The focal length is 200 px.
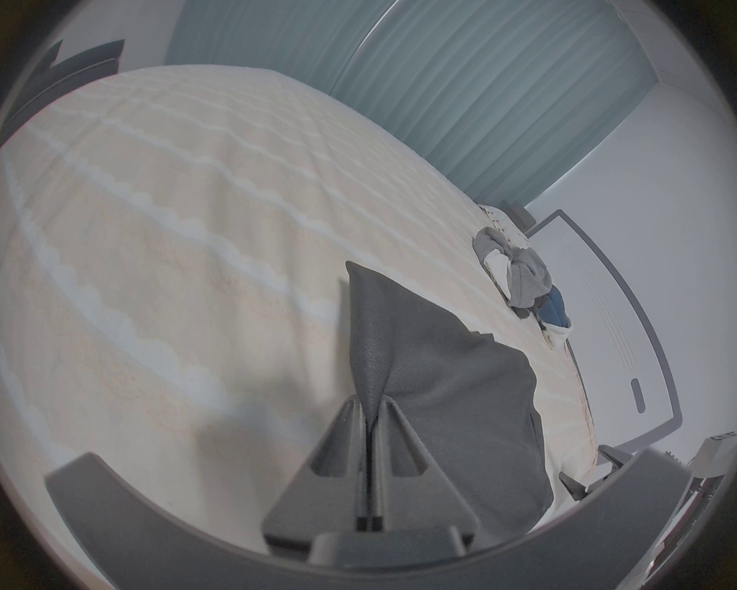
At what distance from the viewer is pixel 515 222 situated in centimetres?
133.1

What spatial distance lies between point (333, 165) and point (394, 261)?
18.1 cm

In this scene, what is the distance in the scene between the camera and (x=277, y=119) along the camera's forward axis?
0.870 ft

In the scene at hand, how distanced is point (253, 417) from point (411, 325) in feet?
0.390

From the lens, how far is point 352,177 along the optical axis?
27.8 cm

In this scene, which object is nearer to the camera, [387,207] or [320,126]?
[387,207]

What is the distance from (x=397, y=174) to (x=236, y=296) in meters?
0.454

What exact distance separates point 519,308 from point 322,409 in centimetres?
48.4

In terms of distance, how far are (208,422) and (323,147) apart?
0.375 metres

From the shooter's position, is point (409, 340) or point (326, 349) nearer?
point (326, 349)

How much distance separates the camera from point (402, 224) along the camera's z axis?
0.937 ft

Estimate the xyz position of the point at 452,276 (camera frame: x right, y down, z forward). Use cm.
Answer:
(12.7, -2.9, 29.0)

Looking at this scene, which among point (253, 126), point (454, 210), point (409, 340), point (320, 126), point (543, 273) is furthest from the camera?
point (454, 210)

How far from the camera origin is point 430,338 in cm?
15.7

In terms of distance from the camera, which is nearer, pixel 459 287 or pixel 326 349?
pixel 326 349

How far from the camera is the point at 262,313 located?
0.111 m

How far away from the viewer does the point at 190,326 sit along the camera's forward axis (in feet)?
0.272

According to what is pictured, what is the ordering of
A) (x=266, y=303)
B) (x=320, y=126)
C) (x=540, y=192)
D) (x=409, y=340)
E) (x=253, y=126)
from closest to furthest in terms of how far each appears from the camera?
(x=266, y=303) → (x=409, y=340) → (x=253, y=126) → (x=320, y=126) → (x=540, y=192)

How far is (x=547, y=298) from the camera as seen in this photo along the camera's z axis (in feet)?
1.641

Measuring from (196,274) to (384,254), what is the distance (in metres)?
0.170

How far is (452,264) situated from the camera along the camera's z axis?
0.313 meters

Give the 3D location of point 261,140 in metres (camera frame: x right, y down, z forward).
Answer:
(-0.139, -0.203, 0.205)

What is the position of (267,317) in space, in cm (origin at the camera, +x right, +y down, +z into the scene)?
(-6.0, 1.3, 11.1)
